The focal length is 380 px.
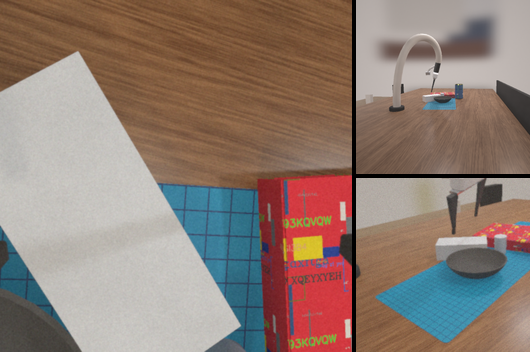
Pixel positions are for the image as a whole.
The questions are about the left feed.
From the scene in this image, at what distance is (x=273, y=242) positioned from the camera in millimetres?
199

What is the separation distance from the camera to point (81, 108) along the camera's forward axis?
0.154 m

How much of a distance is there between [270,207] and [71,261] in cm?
10.3

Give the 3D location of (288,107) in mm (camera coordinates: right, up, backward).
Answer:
(64, 39, -219)

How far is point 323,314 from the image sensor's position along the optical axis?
19.0 cm

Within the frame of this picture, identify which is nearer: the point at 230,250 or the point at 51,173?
the point at 51,173

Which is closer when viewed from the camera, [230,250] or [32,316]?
[32,316]

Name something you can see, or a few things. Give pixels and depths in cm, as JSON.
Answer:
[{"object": "block", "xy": [88, 216], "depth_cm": 15.5}]

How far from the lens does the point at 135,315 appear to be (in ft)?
0.522

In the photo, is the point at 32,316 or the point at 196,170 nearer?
the point at 32,316

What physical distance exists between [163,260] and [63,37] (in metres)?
0.123

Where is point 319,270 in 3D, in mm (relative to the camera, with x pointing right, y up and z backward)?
(70, -47, -190)

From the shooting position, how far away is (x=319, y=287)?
0.190 meters

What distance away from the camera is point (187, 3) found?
8.17 inches

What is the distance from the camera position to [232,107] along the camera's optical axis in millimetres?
213

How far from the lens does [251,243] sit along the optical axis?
214 millimetres

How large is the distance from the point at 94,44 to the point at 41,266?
0.114m

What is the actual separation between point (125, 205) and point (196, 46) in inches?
4.02
